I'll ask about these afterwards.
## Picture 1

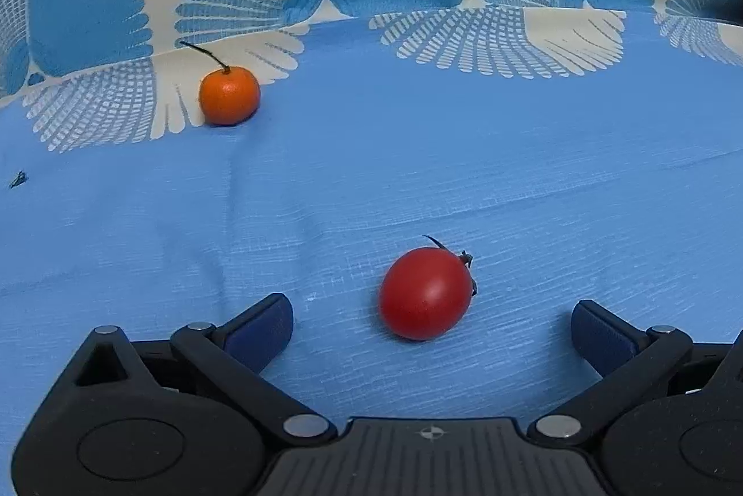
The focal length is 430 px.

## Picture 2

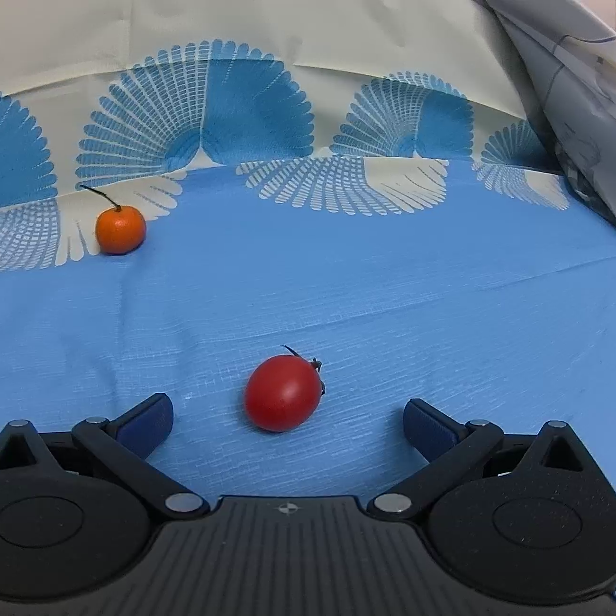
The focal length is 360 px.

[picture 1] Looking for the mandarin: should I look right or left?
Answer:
left
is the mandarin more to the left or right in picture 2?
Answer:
left
